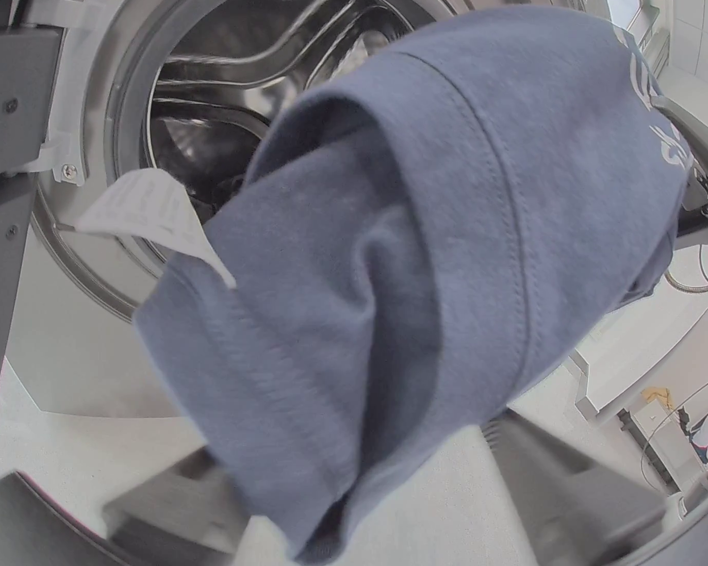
- the spot at [562, 105] depth: 2.0 inches
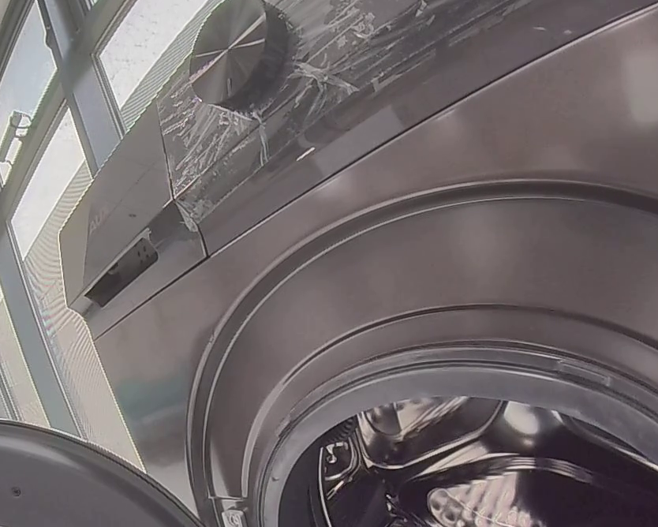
- the spot at [187, 521] depth: 10.6 inches
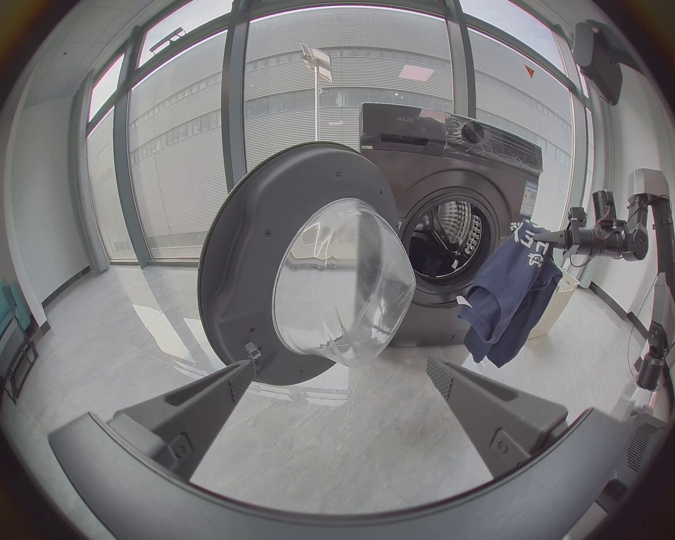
- the spot at [335, 221] depth: 10.1 inches
